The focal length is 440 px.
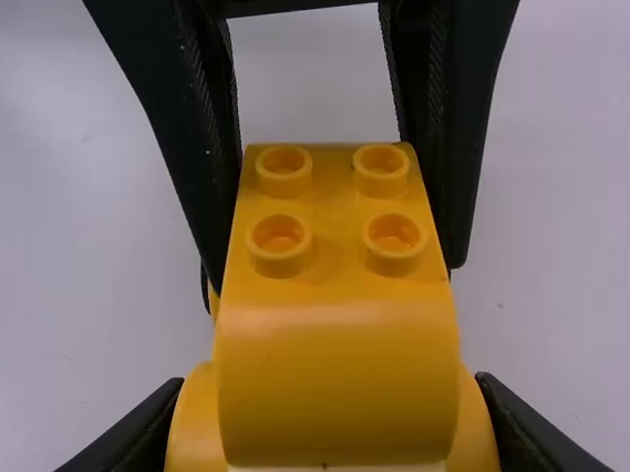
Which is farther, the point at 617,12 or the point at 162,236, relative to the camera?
the point at 617,12

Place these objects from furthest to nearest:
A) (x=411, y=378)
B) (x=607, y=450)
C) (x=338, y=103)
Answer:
(x=338, y=103) → (x=607, y=450) → (x=411, y=378)

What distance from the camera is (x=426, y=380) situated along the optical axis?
0.061m

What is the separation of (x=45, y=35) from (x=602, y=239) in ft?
0.949

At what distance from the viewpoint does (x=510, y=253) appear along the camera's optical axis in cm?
13.3

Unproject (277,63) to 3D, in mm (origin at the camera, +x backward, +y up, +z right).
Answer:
(-217, 86, -19)

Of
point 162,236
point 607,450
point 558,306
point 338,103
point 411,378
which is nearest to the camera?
point 411,378

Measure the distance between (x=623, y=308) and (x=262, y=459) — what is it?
0.110 meters

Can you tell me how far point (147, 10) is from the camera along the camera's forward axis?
0.211ft

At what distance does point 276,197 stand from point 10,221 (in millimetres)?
121

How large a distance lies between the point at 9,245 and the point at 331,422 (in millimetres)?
132

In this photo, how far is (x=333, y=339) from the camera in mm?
61

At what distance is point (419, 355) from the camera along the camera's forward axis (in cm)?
6.1

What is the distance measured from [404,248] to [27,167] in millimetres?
162

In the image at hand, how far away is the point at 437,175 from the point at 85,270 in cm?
11.1

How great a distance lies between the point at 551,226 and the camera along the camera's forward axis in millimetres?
140

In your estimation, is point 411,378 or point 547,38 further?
point 547,38

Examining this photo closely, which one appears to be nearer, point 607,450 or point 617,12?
point 607,450

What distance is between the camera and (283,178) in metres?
0.077

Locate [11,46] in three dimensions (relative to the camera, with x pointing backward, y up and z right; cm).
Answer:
(-23.7, 10.2, -16.3)

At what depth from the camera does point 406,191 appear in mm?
78

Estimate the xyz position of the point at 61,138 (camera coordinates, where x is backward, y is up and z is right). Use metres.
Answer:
(-0.181, 0.040, -0.104)

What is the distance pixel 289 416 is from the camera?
62mm
